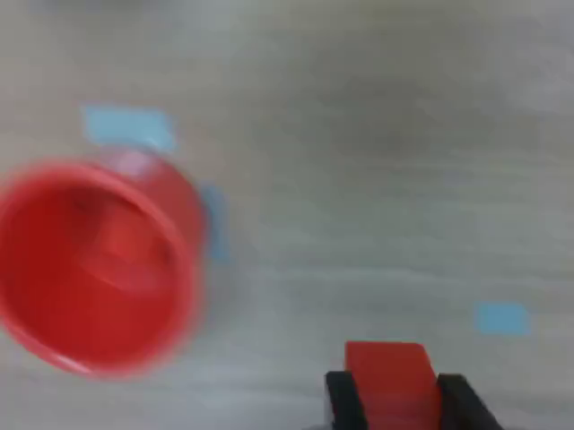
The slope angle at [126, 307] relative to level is 89 deg.
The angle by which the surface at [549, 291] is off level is 0 deg.
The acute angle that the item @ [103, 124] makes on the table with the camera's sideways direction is 6 deg.
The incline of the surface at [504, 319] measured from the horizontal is 0 deg.
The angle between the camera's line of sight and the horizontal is 71 deg.
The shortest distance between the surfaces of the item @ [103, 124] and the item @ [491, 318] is 18.6cm.
